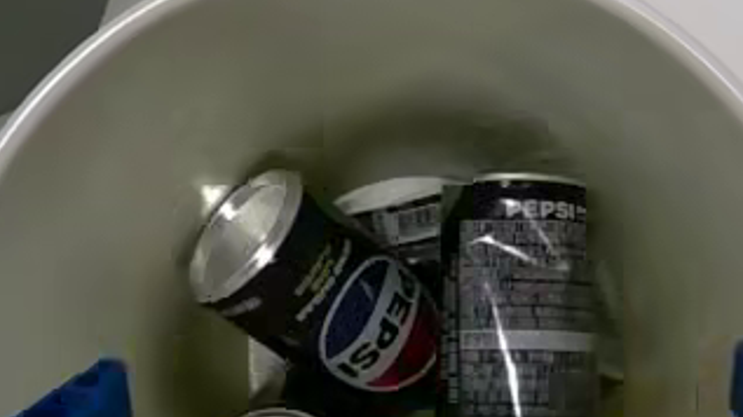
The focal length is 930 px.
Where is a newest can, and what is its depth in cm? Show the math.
Position in the image: (521, 333)
Endpoints: (441, 342), (598, 342)
Apparent size = 598 - 441 = 157 px
Physical size: about 5.0 cm
Depth = focal length * physical size / apparent size = 930 * 5.0 / 157 = 29.6 cm
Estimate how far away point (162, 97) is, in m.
0.243
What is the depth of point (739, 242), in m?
0.232
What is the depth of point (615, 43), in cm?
22.1
